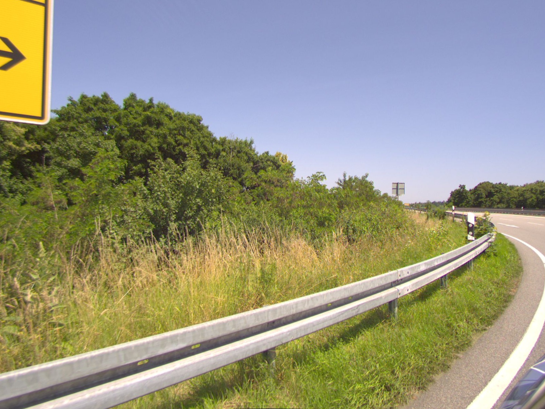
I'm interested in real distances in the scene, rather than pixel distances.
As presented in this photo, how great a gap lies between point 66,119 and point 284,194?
28.6 metres

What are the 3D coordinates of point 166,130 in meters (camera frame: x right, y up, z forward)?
(-9.28, 6.24, 29.35)

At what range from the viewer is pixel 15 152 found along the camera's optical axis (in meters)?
34.5

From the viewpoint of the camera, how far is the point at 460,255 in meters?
5.82

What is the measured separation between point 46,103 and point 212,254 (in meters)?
4.67

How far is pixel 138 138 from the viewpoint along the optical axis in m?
33.4

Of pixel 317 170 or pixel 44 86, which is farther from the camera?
pixel 317 170

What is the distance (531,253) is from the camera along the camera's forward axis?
1046 cm

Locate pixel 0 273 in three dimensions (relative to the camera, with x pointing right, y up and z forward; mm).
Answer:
(-5259, -1274, 6503)

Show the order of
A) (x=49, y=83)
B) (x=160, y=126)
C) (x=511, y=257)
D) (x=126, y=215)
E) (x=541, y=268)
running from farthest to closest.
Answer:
(x=160, y=126) > (x=511, y=257) > (x=541, y=268) > (x=126, y=215) > (x=49, y=83)

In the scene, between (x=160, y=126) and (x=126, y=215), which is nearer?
(x=126, y=215)

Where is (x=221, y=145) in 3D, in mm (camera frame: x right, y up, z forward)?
(-6379, 7007, 41856)

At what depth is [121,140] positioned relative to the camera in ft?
115

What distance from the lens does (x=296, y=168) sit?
1133 centimetres

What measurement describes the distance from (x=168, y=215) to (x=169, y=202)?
744 millimetres

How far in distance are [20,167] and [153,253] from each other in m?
38.7

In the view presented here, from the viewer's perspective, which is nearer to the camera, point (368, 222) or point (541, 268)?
point (541, 268)

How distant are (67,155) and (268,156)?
82.6ft

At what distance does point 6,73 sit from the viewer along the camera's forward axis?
9.55 ft

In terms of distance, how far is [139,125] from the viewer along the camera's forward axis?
1216 inches

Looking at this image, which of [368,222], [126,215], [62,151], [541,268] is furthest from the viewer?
[62,151]

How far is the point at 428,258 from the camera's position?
830 cm

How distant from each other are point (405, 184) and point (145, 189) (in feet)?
159
